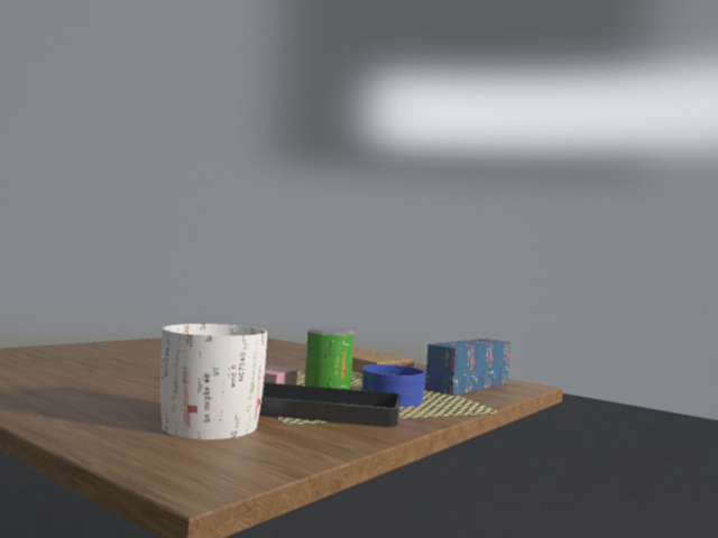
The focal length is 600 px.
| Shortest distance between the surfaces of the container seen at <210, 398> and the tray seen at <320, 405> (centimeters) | 1 centimeter |
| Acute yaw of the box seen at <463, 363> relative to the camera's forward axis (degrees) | 41° |
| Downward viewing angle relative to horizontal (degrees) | 0° |
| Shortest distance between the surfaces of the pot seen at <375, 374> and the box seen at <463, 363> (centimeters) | 6 centimeters |
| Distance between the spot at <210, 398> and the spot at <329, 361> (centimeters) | 26 centimeters |
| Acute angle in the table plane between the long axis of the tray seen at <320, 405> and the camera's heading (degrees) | 84° |
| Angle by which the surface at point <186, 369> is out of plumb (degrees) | 1° |
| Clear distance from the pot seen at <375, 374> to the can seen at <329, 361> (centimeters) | 2 centimeters |
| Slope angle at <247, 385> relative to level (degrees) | 87° |
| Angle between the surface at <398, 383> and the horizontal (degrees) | 90° |
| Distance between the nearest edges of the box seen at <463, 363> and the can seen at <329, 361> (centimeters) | 16 centimeters |
